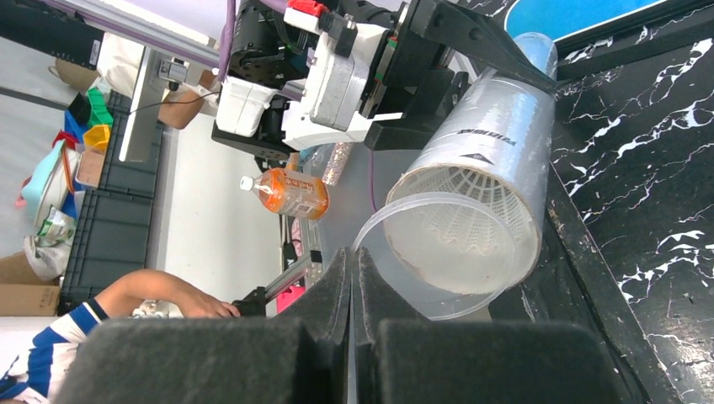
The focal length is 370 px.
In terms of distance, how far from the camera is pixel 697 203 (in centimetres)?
33.7

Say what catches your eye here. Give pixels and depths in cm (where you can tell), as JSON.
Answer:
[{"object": "clear cap", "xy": [421, 303]}, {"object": "meshed shuttlecock", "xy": [459, 223], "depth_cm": 15.1}]

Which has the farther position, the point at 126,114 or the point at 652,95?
the point at 126,114

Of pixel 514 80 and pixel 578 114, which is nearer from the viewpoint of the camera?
pixel 514 80

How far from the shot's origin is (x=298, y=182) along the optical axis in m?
0.82

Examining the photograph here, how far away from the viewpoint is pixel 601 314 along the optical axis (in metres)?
0.39

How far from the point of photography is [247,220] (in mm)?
2534

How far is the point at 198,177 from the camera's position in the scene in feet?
8.10

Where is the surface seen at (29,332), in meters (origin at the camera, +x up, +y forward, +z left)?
(-0.552, 1.562, 1.425)

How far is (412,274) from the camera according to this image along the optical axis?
0.17 metres

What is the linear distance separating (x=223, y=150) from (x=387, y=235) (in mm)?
2782

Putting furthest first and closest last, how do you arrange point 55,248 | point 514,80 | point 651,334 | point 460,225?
point 55,248 > point 651,334 > point 514,80 > point 460,225

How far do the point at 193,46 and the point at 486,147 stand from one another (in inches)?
26.34

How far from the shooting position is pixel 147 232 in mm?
2077

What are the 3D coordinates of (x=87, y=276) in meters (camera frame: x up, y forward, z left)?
(-0.352, 1.789, 1.341)

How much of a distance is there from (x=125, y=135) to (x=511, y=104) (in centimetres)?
82.0

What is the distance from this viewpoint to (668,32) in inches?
14.97

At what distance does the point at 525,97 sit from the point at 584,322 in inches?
11.76
